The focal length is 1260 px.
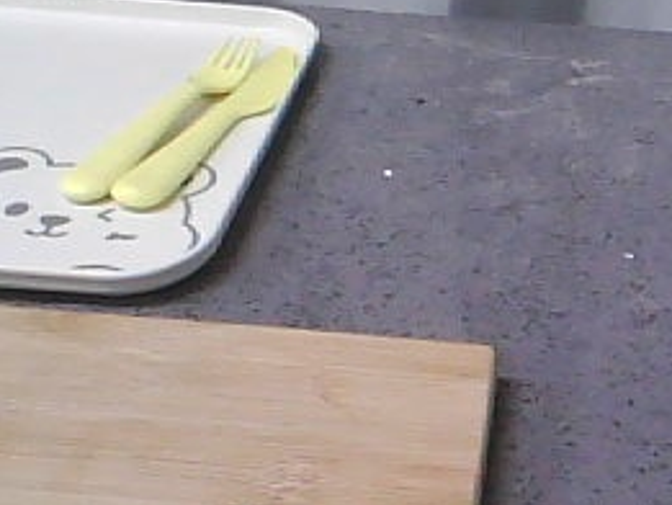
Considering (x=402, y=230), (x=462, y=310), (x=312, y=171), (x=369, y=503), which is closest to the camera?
(x=369, y=503)

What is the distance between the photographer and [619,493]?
0.38 metres

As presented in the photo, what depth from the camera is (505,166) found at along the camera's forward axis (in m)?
0.56

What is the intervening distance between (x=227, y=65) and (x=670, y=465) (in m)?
0.33

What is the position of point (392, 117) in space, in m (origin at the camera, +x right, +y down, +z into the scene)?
(0.027, -0.065, 0.607)

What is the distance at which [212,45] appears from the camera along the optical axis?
67.0cm

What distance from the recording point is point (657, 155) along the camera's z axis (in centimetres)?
57.0

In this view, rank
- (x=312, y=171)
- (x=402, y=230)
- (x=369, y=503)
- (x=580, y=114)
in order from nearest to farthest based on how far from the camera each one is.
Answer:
1. (x=369, y=503)
2. (x=402, y=230)
3. (x=312, y=171)
4. (x=580, y=114)

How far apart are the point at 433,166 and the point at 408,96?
7.2 cm

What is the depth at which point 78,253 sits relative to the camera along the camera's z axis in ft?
1.64

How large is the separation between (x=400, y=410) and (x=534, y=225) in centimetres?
15.4

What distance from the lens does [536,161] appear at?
22.42 inches

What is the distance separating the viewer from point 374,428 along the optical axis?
0.39 metres

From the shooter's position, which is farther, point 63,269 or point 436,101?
point 436,101

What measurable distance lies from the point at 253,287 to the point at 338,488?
0.14 metres

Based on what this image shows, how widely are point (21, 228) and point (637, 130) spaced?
0.28 m

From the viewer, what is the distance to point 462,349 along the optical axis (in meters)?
0.42

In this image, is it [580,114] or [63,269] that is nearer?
[63,269]

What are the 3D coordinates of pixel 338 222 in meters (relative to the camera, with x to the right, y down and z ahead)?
(0.001, -0.012, 0.525)

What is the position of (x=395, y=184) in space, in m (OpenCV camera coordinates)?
(0.026, -0.030, 0.552)

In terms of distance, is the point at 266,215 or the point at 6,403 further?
the point at 266,215

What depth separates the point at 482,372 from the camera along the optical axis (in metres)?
0.41

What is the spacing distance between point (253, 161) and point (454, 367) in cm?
16.8
